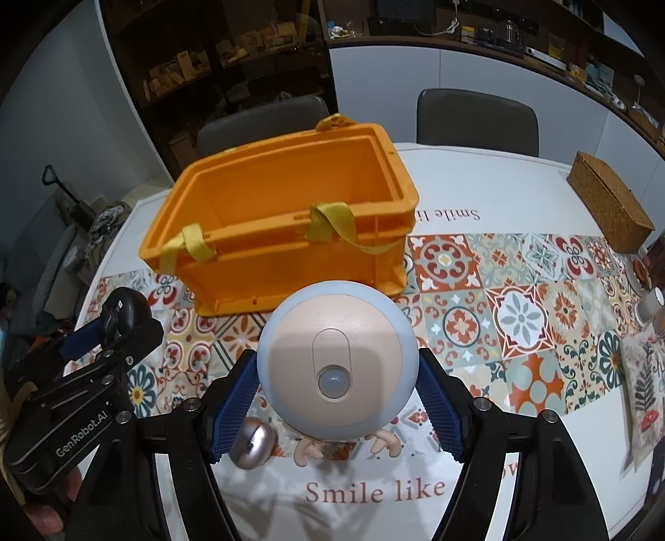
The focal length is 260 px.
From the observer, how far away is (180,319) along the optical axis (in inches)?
13.47

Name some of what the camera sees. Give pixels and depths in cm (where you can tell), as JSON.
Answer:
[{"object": "crate", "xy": [291, 266], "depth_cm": 26.6}, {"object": "woven wicker box", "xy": [609, 207]}, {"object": "tablecloth", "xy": [520, 308], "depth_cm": 28.3}]

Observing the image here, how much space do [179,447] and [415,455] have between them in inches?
9.65

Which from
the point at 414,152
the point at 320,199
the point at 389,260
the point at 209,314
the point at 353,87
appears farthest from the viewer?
the point at 353,87

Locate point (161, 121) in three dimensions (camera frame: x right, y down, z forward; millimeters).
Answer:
(-839, -789, 819)

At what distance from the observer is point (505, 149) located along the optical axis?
0.50 metres

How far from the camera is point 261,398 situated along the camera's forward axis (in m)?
0.27

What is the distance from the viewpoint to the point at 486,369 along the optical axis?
0.25 meters

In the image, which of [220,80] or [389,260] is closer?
[389,260]

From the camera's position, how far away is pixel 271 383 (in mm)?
93

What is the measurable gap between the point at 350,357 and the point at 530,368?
288 millimetres

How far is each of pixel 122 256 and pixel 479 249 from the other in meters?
0.76

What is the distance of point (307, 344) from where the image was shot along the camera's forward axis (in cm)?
9.3

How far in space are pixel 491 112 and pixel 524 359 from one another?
594 millimetres

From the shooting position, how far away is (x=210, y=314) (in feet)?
1.06

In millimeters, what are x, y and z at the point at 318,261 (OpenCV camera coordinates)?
(-18, -25, 262)

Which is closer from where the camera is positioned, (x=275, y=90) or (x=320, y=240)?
(x=320, y=240)

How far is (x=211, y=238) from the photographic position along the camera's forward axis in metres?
0.21
